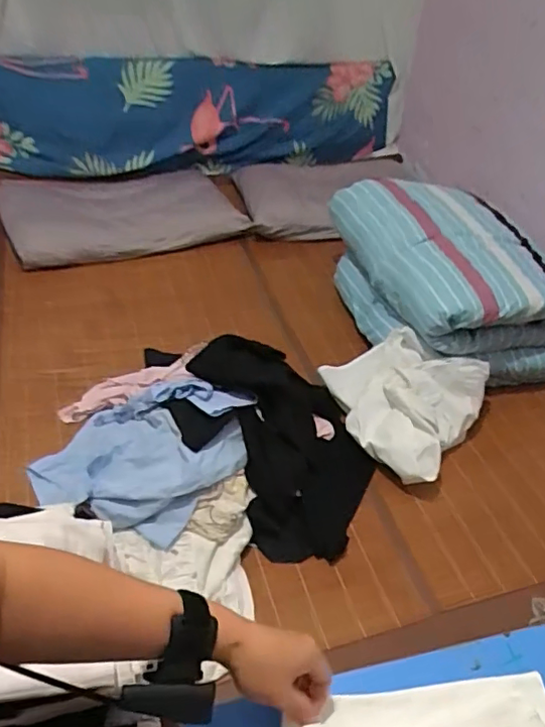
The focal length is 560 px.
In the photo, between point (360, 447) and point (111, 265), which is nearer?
point (360, 447)

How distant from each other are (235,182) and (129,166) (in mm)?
468

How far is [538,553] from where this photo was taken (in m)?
1.03

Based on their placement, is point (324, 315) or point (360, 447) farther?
point (324, 315)

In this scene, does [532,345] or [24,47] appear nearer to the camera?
[532,345]

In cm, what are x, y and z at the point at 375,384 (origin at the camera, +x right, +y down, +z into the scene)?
(23.6, 5.1, 127.8)

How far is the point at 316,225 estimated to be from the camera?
76.29 inches

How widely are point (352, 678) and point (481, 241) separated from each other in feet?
3.88

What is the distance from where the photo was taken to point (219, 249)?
6.270ft

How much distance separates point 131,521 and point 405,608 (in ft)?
1.69

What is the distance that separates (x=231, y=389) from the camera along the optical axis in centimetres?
109.6

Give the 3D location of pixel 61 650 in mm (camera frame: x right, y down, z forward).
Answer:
(-146, 199, 379)

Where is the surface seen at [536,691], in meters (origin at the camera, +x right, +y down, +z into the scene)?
(0.256, 0.316, 0.493)

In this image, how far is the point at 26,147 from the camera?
2.07 m

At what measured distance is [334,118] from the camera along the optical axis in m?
2.25

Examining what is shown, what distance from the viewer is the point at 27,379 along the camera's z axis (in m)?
1.42

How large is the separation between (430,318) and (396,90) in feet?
4.53

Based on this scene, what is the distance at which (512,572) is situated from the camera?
3.273 feet

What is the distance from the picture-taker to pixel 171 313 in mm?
1549

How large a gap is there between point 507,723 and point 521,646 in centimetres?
8.7

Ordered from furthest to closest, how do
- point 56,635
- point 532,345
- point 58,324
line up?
point 58,324 > point 532,345 > point 56,635

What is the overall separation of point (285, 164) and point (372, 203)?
91.2 cm

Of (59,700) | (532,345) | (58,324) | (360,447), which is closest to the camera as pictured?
(59,700)
